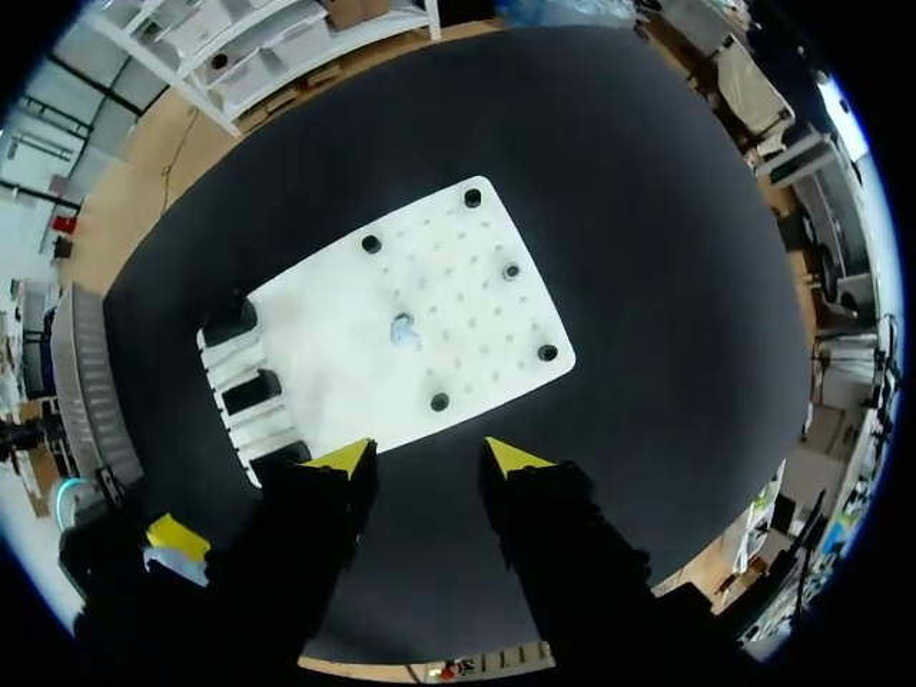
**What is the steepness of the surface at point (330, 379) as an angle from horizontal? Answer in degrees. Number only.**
0

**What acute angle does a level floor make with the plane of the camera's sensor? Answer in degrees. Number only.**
2

